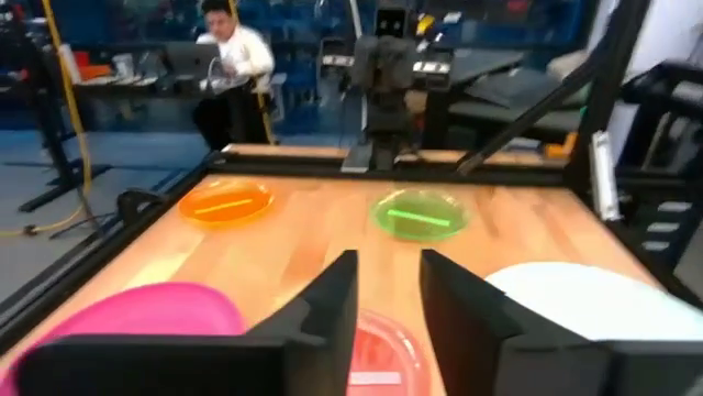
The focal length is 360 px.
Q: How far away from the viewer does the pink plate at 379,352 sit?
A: 35.4 cm
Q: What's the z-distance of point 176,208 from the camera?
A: 60.2 cm
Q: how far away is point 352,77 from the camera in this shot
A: 48.2 cm
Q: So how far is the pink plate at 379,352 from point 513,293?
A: 16.4 cm
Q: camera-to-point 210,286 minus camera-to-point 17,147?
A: -270.7 cm
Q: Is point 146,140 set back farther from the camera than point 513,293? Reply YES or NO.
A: YES
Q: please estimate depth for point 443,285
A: 8.3 cm
